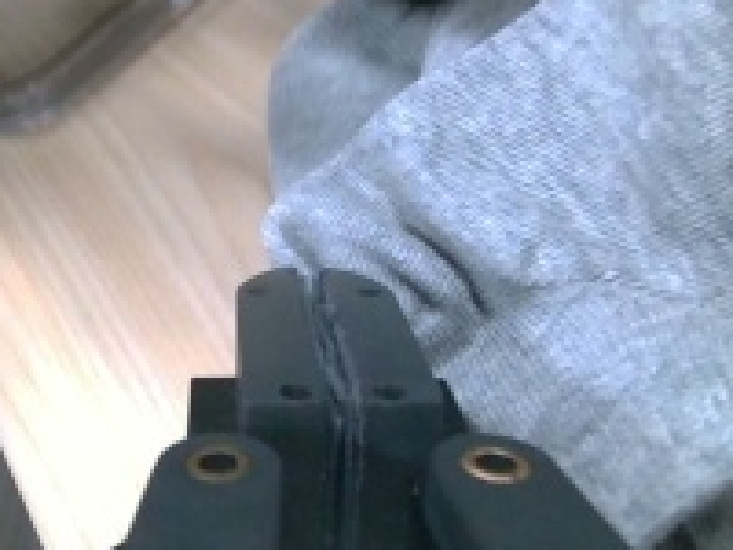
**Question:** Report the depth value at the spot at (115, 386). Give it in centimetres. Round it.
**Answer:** About 16cm.

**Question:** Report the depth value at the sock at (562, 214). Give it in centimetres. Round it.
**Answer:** The camera is 9cm from the sock at (562, 214).

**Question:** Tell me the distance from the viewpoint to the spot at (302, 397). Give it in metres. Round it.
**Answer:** Estimated at 0.08m.

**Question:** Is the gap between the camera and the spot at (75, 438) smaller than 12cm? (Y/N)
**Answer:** N

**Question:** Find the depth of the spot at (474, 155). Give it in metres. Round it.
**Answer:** Estimated at 0.10m.

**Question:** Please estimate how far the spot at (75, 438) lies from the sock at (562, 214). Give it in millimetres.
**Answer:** About 108mm.

